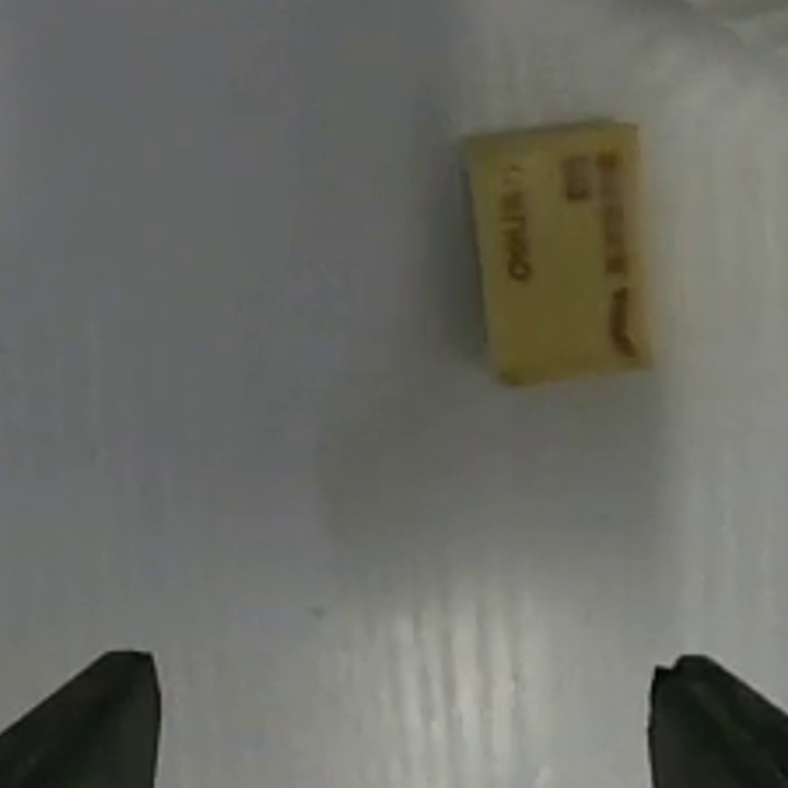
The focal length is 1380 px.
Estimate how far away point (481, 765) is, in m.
0.211
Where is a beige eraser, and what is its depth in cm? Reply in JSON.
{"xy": [551, 187], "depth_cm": 17.5}
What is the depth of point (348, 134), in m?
0.186
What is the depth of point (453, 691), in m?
0.208
